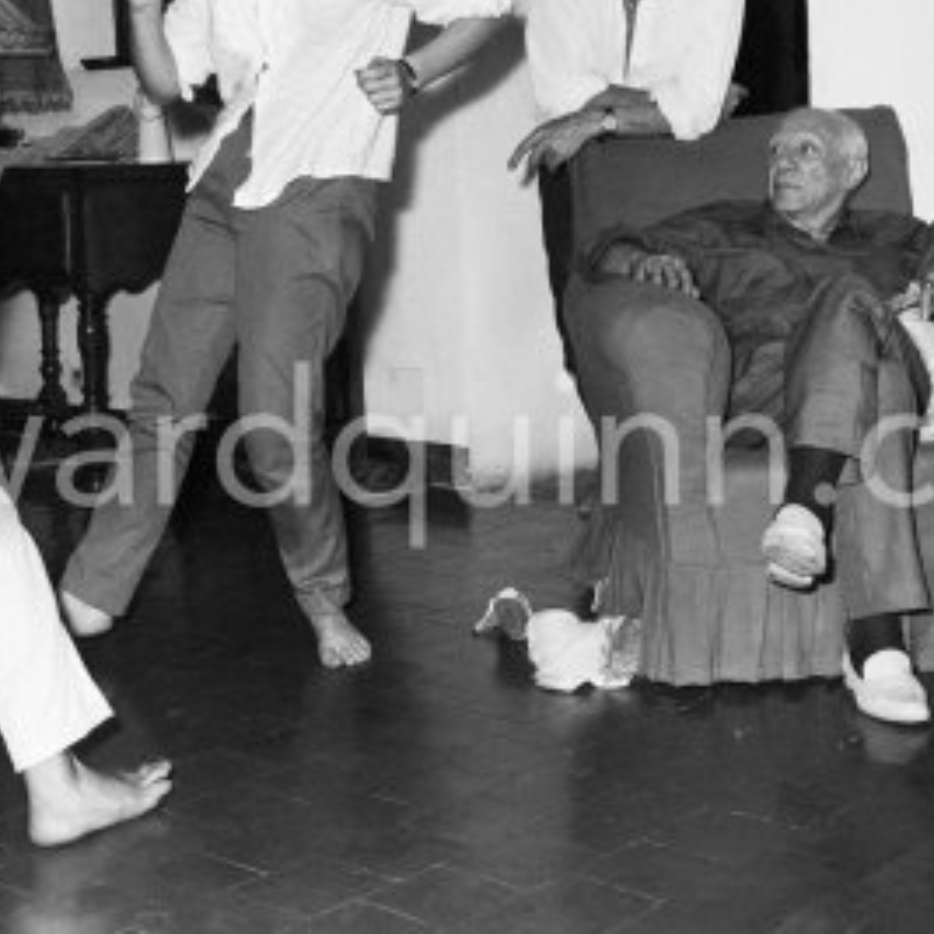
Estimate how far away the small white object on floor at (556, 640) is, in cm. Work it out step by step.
Opposite edges: (473, 624), (636, 669)
Actual size ≈ 31.8 cm
Size in pixels = sqrt((636 - 473)^2 + (669 - 624)^2) = 169 px
Focal length ≈ 1820 px
Distance = focal length * actual size / size in pixels = 1820 * 31.8 / 169 = 342.5 cm
